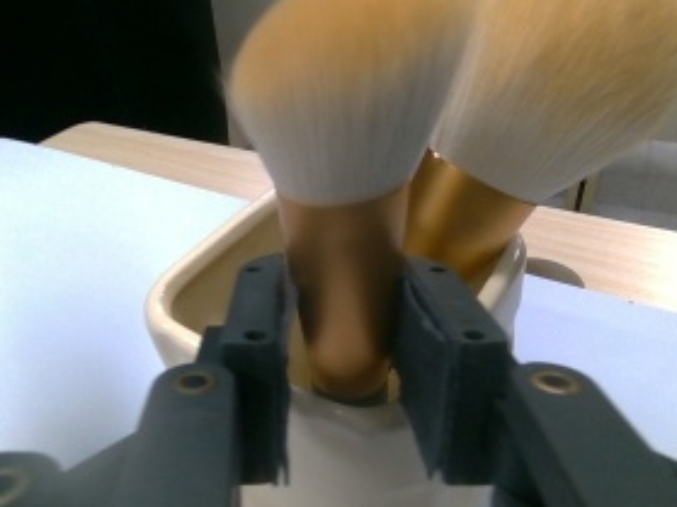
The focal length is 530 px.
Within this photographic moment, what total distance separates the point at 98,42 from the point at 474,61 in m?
1.42

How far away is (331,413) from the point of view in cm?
8.7

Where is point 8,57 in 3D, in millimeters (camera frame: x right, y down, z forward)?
(-759, -453, 1158)

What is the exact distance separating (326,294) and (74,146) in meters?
0.56

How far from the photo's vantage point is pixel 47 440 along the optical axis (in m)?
0.23

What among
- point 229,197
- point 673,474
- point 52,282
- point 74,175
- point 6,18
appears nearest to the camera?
point 673,474

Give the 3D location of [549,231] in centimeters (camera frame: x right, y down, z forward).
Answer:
(13.7, -1.4, 35.7)

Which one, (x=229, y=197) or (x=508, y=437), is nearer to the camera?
(x=508, y=437)

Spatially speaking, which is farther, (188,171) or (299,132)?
(188,171)

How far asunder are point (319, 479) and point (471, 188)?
0.07m

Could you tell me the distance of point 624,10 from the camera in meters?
0.10

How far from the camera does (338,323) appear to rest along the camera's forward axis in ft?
0.29

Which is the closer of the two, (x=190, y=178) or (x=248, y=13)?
(x=190, y=178)

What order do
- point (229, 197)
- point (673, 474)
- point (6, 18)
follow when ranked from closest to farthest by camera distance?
1. point (673, 474)
2. point (229, 197)
3. point (6, 18)

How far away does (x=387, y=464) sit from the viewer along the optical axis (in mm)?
89

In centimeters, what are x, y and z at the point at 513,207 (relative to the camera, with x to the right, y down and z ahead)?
(4.0, -1.1, 12.5)

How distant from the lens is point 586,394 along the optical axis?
0.217 feet

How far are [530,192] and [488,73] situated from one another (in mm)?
30

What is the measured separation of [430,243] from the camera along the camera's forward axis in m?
0.12

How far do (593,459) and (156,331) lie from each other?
10.1cm

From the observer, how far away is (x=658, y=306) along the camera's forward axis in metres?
0.29

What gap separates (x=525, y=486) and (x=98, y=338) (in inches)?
10.46

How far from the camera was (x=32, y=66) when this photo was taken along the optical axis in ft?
3.97
